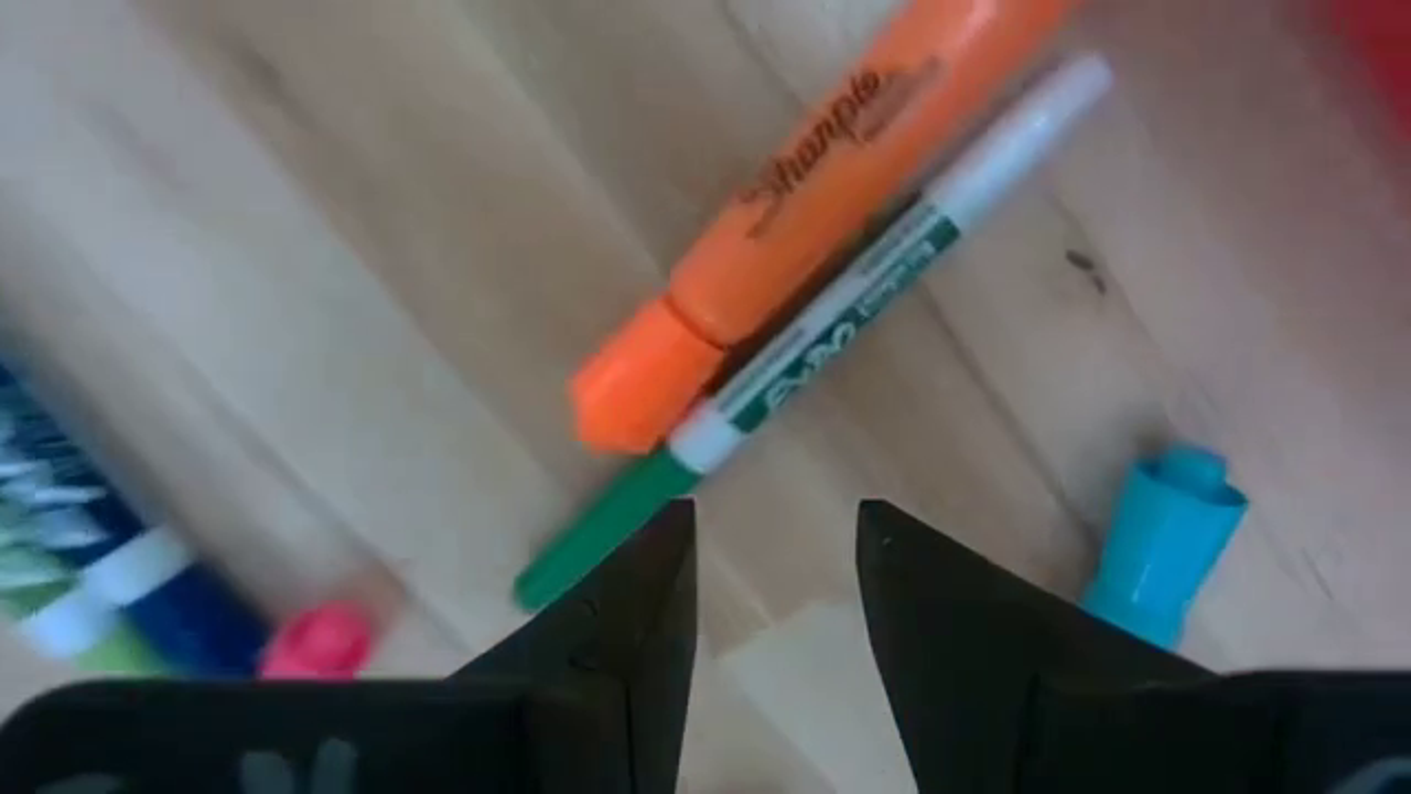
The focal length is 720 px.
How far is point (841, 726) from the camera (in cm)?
15.7
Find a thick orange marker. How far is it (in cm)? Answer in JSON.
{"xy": [953, 47], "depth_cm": 9.7}
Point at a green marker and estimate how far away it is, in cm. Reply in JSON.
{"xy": [957, 199], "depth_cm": 11.0}
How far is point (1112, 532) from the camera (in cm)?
12.9
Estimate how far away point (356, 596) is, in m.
0.16
